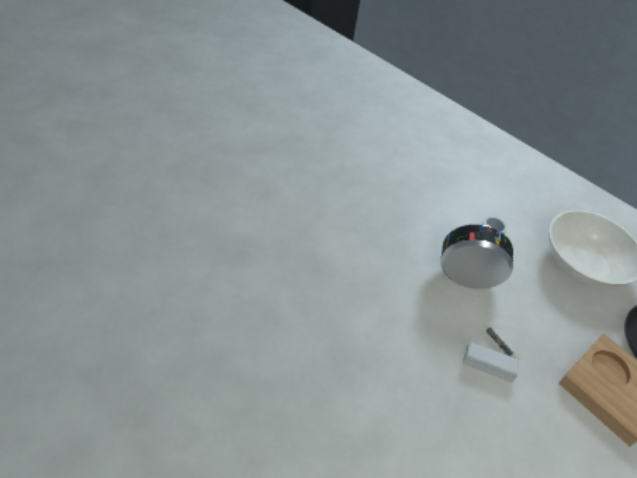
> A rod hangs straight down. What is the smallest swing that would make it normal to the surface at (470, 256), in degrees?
about 90 deg
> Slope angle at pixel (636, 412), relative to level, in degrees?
about 0 deg
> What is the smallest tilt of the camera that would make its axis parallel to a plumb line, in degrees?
about 42 deg
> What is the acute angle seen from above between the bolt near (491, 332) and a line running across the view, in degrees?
about 58 deg
